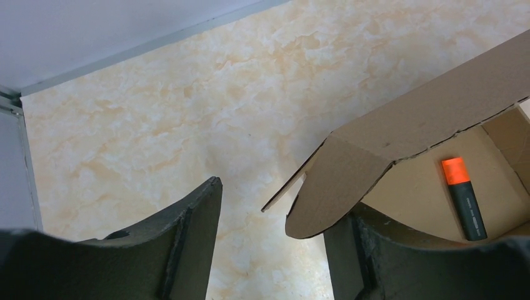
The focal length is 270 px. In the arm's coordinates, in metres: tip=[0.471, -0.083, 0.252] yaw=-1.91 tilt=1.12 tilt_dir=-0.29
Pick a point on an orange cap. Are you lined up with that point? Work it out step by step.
Orange cap: pixel (455, 170)
Where the gripper would land if it went straight down: (287, 205)
Offset right in the image ≈ 0.218 m
Offset up in the image ≈ 0.042 m
Image right, in the arm's axes = (cos(yaw), sin(yaw)) = (cos(-1.91), sin(-1.91)) = (-0.333, -0.943)
Image up, in the arm's axes = (-sin(yaw), cos(yaw)) = (0.943, -0.333)
Move = offset right × image right + offset up × image up = 0.218 × (-0.333, -0.943) + 0.042 × (0.943, -0.333) = (-0.033, -0.220) m
Goal = tip + move = (0.471, -0.083) + (-0.033, -0.220) = (0.438, -0.303) m
Distance to move = √((-0.033)² + (-0.220)²) = 0.222 m
Lined up (within 0.02 m)? 0.222 ≥ 0.02, so no
